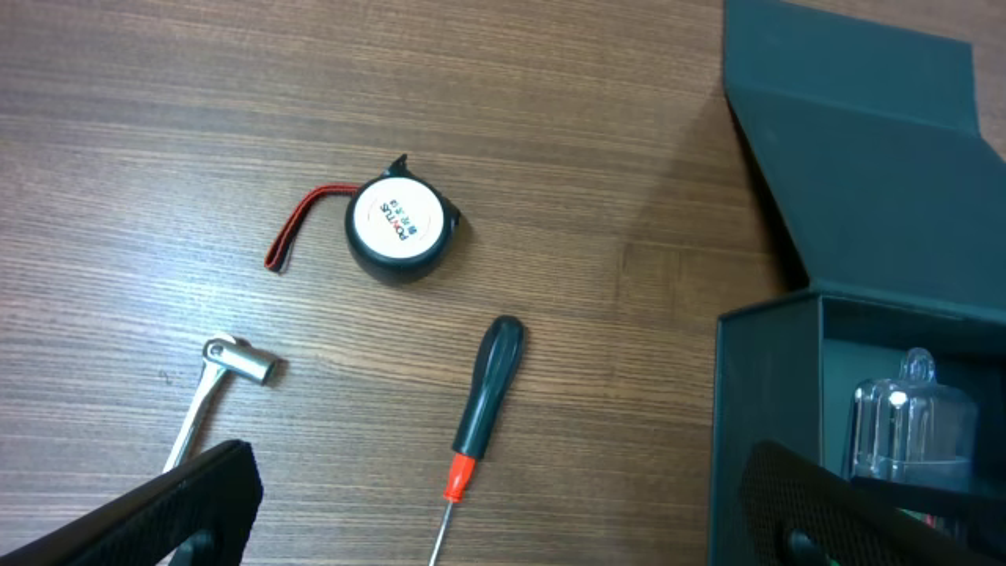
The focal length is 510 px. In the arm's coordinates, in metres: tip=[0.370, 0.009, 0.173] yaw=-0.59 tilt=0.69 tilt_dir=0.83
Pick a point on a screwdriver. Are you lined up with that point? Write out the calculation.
Screwdriver: pixel (500, 348)
Spot straight below the gripper: (458, 424)
Offset right in the picture ≈ 0.020 m
Offset up in the picture ≈ 0.040 m
Picture right, in the arm's axes = (cos(yaw), sin(yaw)) = (cos(-0.59), sin(-0.59)) = (0.831, -0.556)
Picture up, in the arm's axes = (-sin(yaw), cos(yaw)) = (0.556, 0.831)
Move = offset right * picture right + offset up * picture up = 0.020 * (0.831, -0.556) + 0.040 * (0.556, 0.831) = (0.039, 0.022) m
New position = tip + move = (0.370, 0.009) + (0.039, 0.022) = (0.409, 0.031) m
Distance to move = sqrt(0.039^2 + 0.022^2) = 0.045 m
Lined up (within 0.02 m)? 0.045 >= 0.02, so no
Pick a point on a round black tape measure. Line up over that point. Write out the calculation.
Round black tape measure: pixel (403, 220)
Spot straight below the gripper: (458, 424)
Offset right in the picture ≈ -0.032 m
Offset up in the picture ≈ 0.100 m
Picture right, in the arm's axes = (cos(yaw), sin(yaw)) = (cos(-0.59), sin(-0.59)) = (0.831, -0.556)
Picture up, in the arm's axes = (-sin(yaw), cos(yaw)) = (0.556, 0.831)
Move = offset right * picture right + offset up * picture up = -0.032 * (0.831, -0.556) + 0.100 * (0.556, 0.831) = (0.029, 0.101) m
New position = tip + move = (0.370, 0.009) + (0.029, 0.101) = (0.399, 0.110) m
Distance to move = sqrt(0.029^2 + 0.101^2) = 0.105 m
Lined up to begin with (within 0.02 m)? 0.105 >= 0.02, so no
